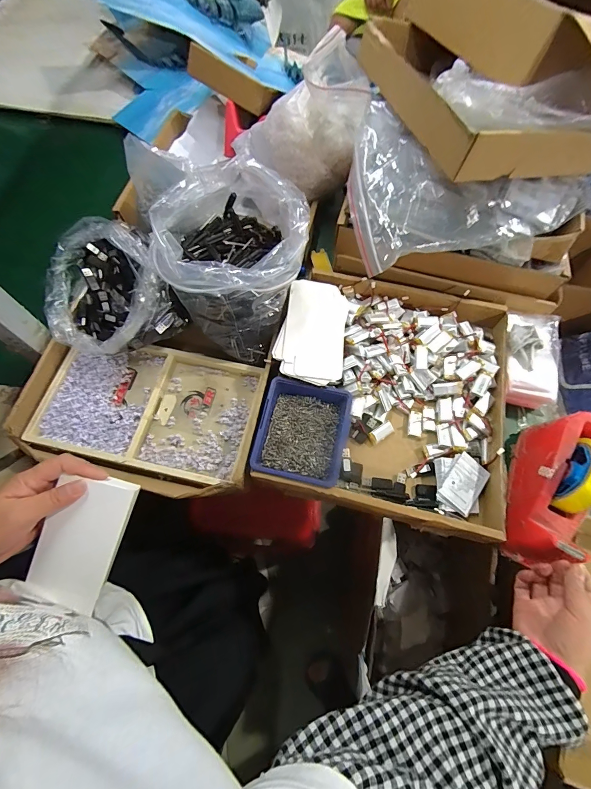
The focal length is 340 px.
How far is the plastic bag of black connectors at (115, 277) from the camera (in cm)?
54.4
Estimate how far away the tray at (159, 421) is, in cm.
53.9
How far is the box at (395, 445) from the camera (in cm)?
54.0
